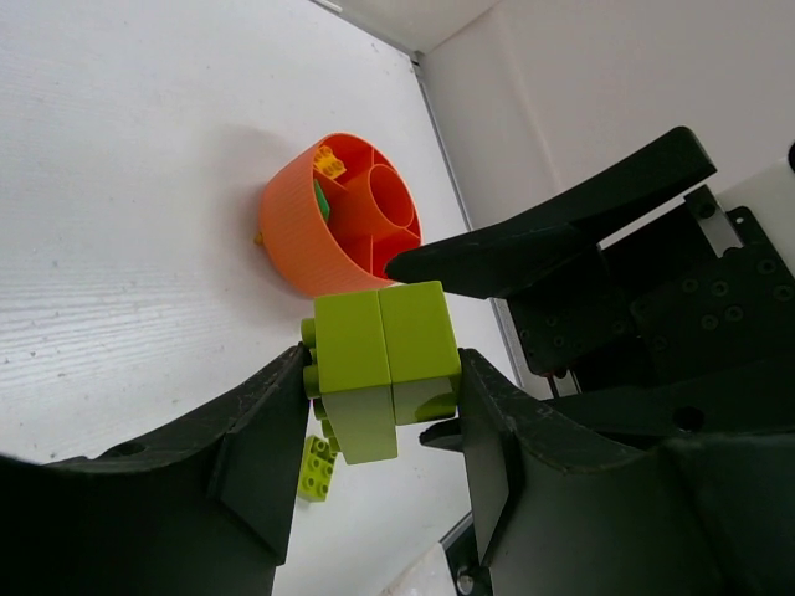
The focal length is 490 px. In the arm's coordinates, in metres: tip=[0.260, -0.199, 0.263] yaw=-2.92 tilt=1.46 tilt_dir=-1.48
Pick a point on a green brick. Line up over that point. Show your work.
Green brick: pixel (417, 328)
Spot straight below the gripper: (381, 357)
Error right in the picture ≈ -0.006 m, ignoring height (the point only appears right of the landing spot because of the viewpoint)
Error up in the picture ≈ 0.002 m
Picture right, in the arm's axes = (cos(yaw), sin(yaw)) = (cos(-2.92), sin(-2.92)) = (-0.976, -0.220)
Picture up, in the arm's axes = (-sin(yaw), cos(yaw)) = (0.220, -0.976)
Move = error right × picture right + error up × picture up = -0.006 × (-0.976, -0.220) + 0.002 × (0.220, -0.976) = (0.006, -0.001) m
Goal = tip + move = (0.260, -0.199) + (0.006, -0.001) = (0.266, -0.200) m
Distance to move = √(0.006² + (-0.001)²) = 0.006 m
Lined up already (within 0.02 m)? 0.006 < 0.02, so yes
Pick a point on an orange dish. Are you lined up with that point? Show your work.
Orange dish: pixel (340, 255)
Spot straight below the gripper: (381, 357)
Error right in the picture ≈ 0.118 m, ignoring height (the point only appears left of the landing spot because of the viewpoint)
Error up in the picture ≈ 0.173 m
Picture right, in the arm's axes = (cos(yaw), sin(yaw)) = (cos(-2.92), sin(-2.92)) = (-0.976, -0.220)
Picture up, in the arm's axes = (-sin(yaw), cos(yaw)) = (0.220, -0.976)
Move = error right × picture right + error up × picture up = 0.118 × (-0.976, -0.220) + 0.173 × (0.220, -0.976) = (-0.077, -0.195) m
Goal = tip + move = (0.260, -0.199) + (-0.077, -0.195) = (0.183, -0.394) m
Distance to move = √((-0.077)² + (-0.195)²) = 0.210 m
Lined up (within 0.02 m)? 0.210 ≥ 0.02, so no
